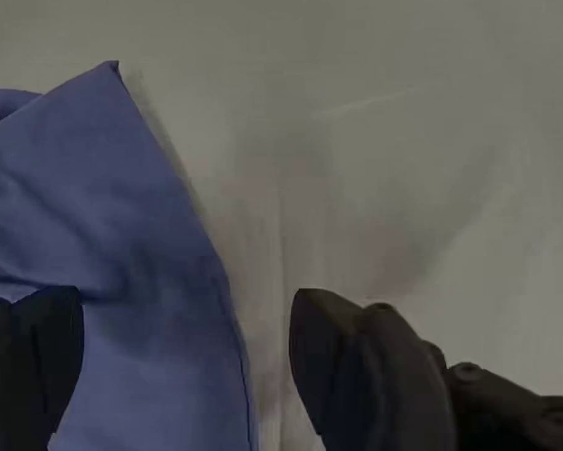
- How much is the distance from pixel (256,351) to pixel (473,151) (cm)? Just the number.
= 15.4
- How far does the camera sit from pixel (387,207) (cm)? Just the number.
= 17.0
- Compared with pixel (380,88), is pixel (326,268) farther from the camera?
= Nope
- how far apart pixel (387,207) and pixel (483,251)
[cm] Just the number.
= 5.8
- Which is farther from the spot the photo was taken from, pixel (447,199) or pixel (256,351)?
= pixel (447,199)
- how far is pixel (380,88) from pixel (447,199) in real life
[cm] Just the number.
= 7.6
- Report the depth value at pixel (473,151). [cm] Just the number.
= 18.3
